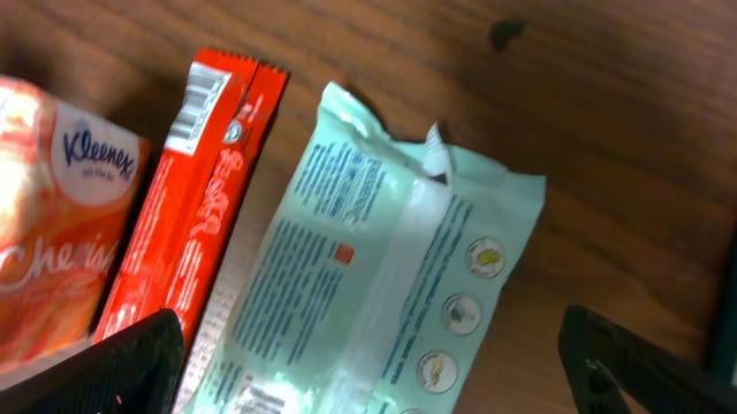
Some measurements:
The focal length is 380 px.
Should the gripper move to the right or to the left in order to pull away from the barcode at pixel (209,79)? Right
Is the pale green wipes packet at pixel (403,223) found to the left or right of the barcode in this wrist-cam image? Right
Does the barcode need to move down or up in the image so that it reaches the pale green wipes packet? Down
